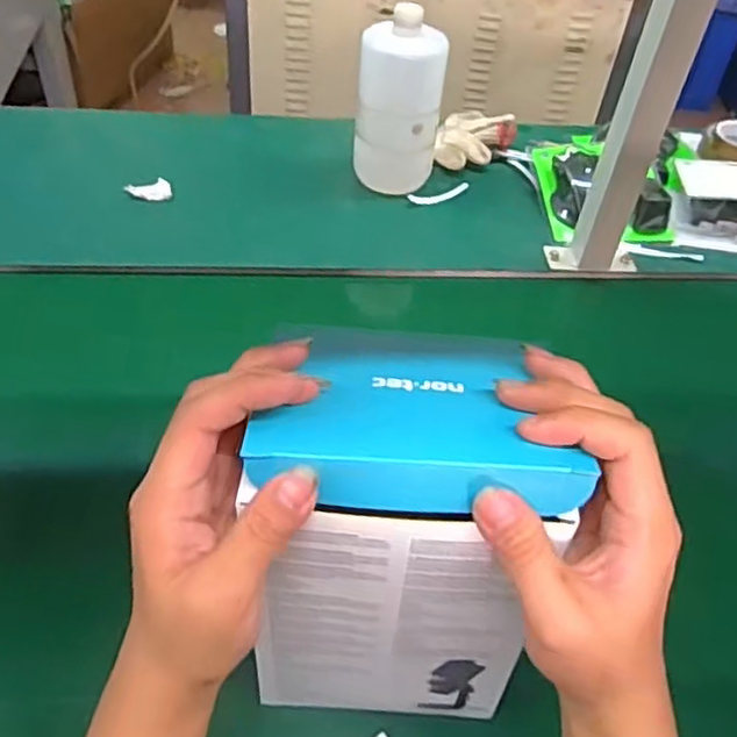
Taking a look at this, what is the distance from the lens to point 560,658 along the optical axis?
30.3 cm

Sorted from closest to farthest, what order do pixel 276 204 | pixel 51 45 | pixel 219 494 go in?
pixel 219 494 < pixel 276 204 < pixel 51 45

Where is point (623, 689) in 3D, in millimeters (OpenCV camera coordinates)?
(105, 133, 306)

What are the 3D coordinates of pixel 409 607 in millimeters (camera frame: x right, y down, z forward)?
(21, 122, 377)

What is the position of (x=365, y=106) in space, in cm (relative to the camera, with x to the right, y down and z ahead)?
(-0.3, -30.6, 86.3)

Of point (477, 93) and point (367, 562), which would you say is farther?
point (477, 93)

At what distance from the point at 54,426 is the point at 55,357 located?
7.1cm

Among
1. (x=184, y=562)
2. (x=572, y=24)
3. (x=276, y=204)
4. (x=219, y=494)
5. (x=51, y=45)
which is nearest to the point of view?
(x=184, y=562)

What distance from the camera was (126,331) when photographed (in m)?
0.785

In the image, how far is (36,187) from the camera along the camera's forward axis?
0.882 m

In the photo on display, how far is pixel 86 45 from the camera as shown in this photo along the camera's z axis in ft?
7.472

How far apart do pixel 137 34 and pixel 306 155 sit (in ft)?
5.882

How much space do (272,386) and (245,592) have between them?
0.273 ft

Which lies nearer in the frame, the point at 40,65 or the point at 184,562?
the point at 184,562

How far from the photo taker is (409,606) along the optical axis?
37.7 centimetres

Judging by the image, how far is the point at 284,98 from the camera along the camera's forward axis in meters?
1.947

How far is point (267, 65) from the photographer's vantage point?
6.208ft

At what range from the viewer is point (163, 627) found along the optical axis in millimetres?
301

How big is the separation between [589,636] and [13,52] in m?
1.994

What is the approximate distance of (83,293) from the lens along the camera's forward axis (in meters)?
0.763

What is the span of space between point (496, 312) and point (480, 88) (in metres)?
1.295

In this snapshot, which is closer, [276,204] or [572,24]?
[276,204]

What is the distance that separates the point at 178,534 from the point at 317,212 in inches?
25.14
